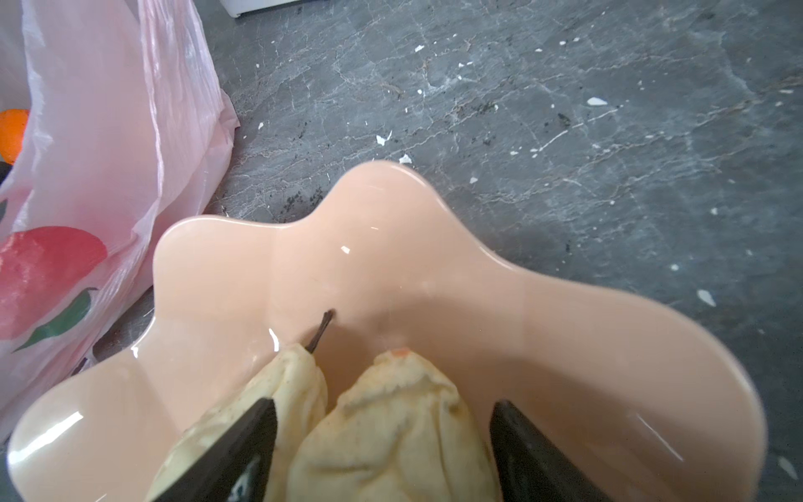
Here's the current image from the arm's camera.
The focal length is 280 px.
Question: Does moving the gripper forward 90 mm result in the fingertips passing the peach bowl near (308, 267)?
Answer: yes

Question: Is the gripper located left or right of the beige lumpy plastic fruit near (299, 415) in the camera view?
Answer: right

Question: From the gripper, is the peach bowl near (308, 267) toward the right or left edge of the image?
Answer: left

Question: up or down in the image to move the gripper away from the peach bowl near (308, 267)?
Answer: down

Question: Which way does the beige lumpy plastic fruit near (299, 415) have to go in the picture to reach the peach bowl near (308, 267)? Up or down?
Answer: up

